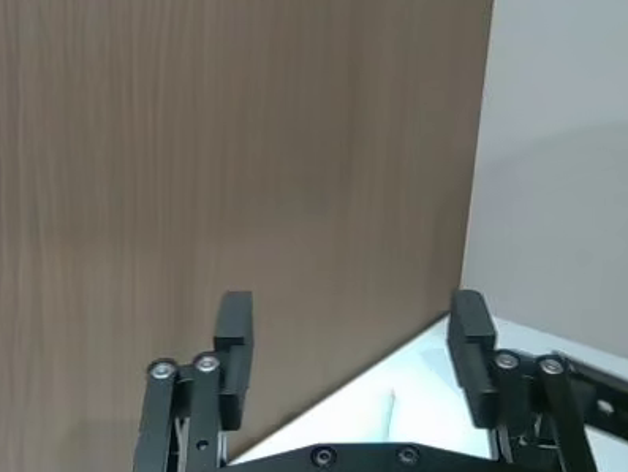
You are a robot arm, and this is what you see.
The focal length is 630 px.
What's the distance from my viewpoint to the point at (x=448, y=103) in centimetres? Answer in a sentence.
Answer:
The point at (x=448, y=103) has a depth from the camera of 58.3 cm.
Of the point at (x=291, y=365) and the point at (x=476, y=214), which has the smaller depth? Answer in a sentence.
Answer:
Depth-wise, of the point at (x=291, y=365) and the point at (x=476, y=214), the nearer is the point at (x=291, y=365).
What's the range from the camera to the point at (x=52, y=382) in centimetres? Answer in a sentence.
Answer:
Measured from the camera, the point at (x=52, y=382) is 32.8 cm away.
